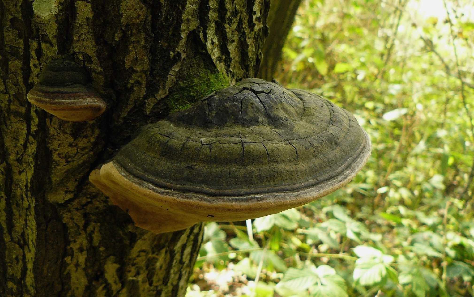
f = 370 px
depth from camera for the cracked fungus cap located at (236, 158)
30.7 centimeters
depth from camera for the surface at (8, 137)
37.9 centimeters
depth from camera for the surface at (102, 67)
35.7 centimeters
